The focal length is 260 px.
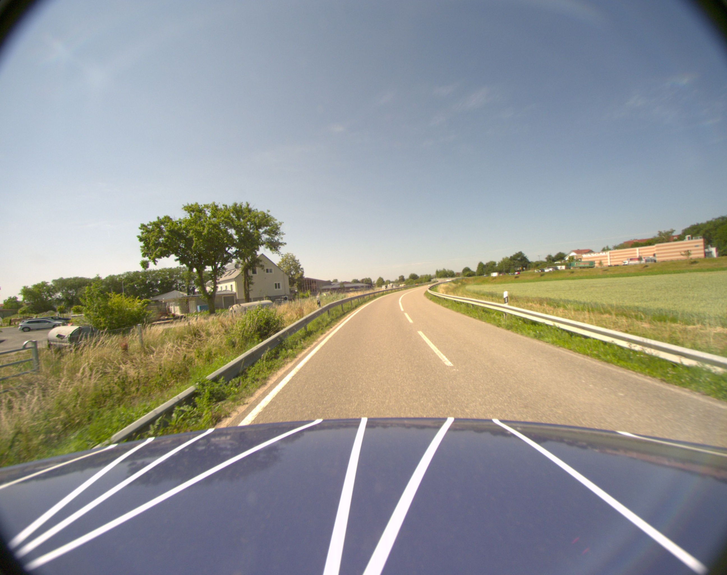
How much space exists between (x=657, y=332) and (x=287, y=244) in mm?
41993

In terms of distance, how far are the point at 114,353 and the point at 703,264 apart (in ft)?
439

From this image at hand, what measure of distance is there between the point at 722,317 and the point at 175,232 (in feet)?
139

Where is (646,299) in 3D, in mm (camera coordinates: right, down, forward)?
(17547, 545, 15932)

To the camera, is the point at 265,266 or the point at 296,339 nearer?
the point at 296,339

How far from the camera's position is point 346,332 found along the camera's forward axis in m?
9.61

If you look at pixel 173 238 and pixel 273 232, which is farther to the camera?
pixel 273 232

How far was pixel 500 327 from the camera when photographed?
9.32 meters

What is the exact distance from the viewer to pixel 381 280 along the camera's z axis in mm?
68709

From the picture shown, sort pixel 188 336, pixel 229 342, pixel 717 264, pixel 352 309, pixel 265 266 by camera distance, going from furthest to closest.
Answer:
pixel 717 264 > pixel 265 266 > pixel 352 309 > pixel 188 336 > pixel 229 342

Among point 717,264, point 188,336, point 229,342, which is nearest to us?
point 229,342

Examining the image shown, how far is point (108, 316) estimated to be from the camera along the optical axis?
745 inches

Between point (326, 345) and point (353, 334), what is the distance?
5.63 feet

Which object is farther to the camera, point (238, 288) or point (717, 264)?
point (717, 264)

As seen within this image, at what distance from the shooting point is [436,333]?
9026mm

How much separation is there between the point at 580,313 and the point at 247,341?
18.9m

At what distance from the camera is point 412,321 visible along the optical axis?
478 inches

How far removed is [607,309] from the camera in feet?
46.6

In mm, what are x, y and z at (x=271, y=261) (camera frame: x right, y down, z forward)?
(-19117, -5804, 52048)

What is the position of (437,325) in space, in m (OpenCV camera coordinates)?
(3.07, 1.46, 10.75)

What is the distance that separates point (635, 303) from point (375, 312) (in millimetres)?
15188

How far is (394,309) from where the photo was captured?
18026 millimetres

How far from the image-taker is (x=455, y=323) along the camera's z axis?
439 inches
